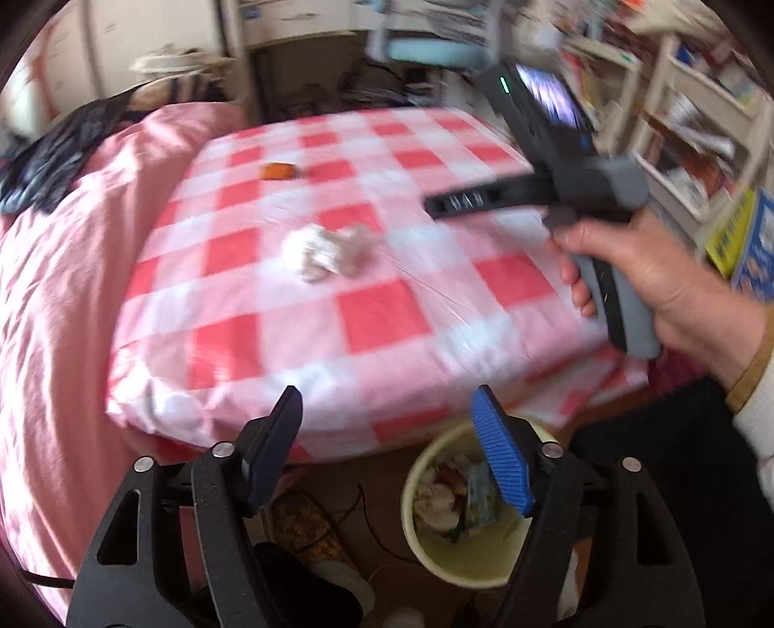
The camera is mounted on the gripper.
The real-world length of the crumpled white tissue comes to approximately 3 in.
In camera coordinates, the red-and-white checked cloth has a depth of 8 in.
